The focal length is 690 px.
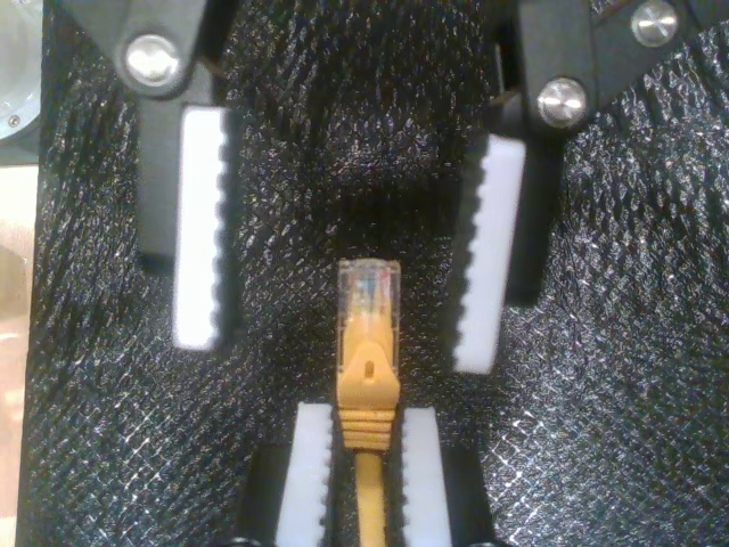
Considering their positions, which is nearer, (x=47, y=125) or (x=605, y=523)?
(x=605, y=523)

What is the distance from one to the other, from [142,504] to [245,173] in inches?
7.44

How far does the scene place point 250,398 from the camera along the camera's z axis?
0.378m

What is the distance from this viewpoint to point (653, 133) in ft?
1.187

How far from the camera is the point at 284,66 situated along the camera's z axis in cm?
39.2

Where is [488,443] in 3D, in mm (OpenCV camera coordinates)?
(60, 89, 361)

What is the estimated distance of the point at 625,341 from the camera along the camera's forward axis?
35.8 centimetres

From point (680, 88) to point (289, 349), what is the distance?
247 mm

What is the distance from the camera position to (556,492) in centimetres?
35.5

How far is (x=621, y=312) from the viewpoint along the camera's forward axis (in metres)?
0.359

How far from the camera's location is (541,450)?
35.8 centimetres

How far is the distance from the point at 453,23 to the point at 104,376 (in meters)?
0.277

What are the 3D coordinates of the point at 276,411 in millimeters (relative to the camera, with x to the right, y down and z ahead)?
(-52, 76, 375)

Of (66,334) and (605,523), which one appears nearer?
(605,523)

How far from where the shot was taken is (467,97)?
0.381 m

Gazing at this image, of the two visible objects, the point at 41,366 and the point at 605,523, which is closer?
the point at 605,523

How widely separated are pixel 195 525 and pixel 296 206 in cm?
18.0

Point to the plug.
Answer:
[368,296]
